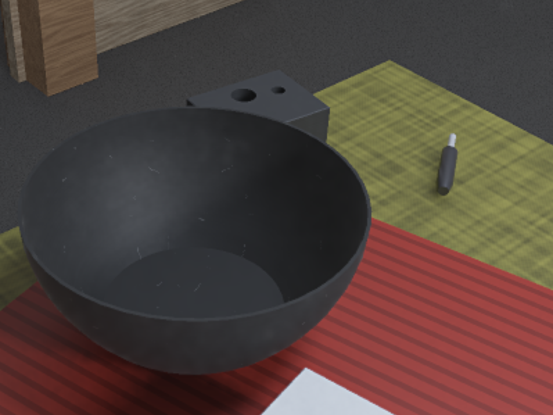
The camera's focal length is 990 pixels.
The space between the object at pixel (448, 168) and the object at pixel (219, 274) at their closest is 4 inches.
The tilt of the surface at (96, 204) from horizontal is 60 deg.
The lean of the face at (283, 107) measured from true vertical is 90 deg.
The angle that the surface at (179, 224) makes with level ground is 49 deg.
